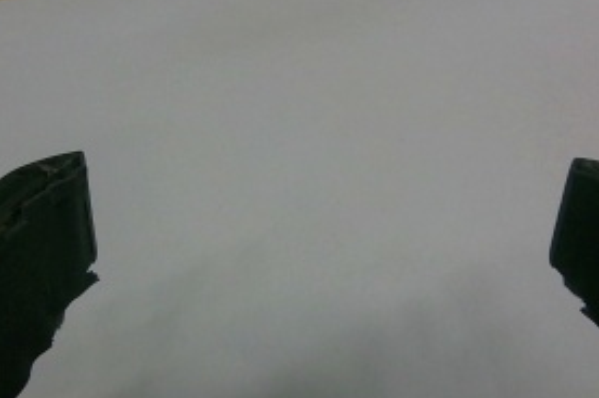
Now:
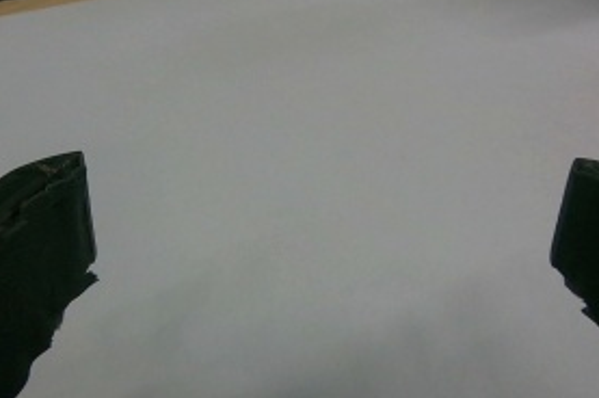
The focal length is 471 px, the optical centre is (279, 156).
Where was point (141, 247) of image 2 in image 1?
[139, 235]
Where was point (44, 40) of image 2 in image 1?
[38, 26]
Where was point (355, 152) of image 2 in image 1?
[355, 137]
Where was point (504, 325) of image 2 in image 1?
[506, 311]
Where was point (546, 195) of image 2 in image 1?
[547, 180]
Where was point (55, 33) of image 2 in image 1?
[49, 19]
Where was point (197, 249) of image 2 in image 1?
[196, 237]
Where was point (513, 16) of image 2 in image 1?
out of view
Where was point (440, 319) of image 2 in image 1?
[441, 305]
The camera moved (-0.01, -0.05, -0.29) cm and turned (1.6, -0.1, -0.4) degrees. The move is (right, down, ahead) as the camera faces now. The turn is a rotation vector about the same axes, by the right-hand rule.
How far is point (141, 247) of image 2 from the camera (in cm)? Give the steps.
Match in image 1: (139, 235)
Lens distortion: small
Corrected for the turn = (139, 235) rotated by (-1.6, 0.1, 0.4) degrees = (139, 248)
Parallax in x = 139 - 141 = -2 px, too small to triangulate
Estimated depth ≈ 18.6 cm
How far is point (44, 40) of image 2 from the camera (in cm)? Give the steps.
Match in image 1: (38, 26)
Lens distortion: small
Corrected for the turn = (38, 26) rotated by (-1.6, 0.1, 0.4) degrees = (42, 39)
Parallax in x = 42 - 44 = -2 px, too small to triangulate
Estimated depth ≈ 33.0 cm
